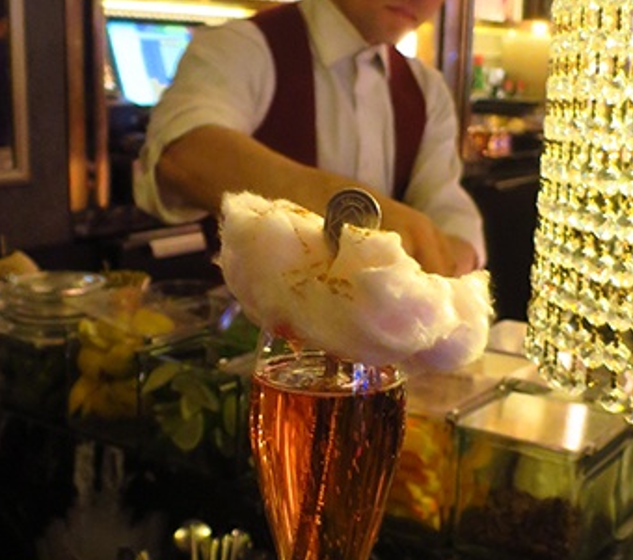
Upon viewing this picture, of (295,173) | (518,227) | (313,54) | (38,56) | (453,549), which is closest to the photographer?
(453,549)

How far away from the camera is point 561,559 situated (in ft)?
2.66

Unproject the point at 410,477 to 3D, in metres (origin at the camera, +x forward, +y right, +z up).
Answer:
(0.86, 0.08, -0.16)

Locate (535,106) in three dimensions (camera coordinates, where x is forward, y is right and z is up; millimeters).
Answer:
(3945, 833, 659)

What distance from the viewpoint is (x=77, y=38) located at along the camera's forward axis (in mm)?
2453

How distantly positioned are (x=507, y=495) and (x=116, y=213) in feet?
6.28

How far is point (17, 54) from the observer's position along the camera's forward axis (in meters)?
2.37

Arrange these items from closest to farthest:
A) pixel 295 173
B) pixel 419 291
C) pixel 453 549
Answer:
pixel 419 291, pixel 453 549, pixel 295 173

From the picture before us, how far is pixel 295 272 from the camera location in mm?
428

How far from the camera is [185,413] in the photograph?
97 centimetres

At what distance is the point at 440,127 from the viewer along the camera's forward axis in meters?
2.24

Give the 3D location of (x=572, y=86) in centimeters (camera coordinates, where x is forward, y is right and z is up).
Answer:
(52, 13, 10)

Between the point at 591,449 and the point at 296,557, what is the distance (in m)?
0.38

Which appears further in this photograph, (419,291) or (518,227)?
(518,227)

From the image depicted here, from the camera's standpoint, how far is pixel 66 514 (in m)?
1.18

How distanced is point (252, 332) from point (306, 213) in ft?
1.99

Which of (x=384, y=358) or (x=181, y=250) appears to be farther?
(x=181, y=250)

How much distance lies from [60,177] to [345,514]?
218 cm

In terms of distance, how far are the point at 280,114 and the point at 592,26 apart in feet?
4.88

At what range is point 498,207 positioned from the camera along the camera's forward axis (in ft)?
11.4

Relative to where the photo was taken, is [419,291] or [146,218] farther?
[146,218]

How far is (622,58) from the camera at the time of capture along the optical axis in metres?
0.47

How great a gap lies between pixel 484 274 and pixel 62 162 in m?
2.18
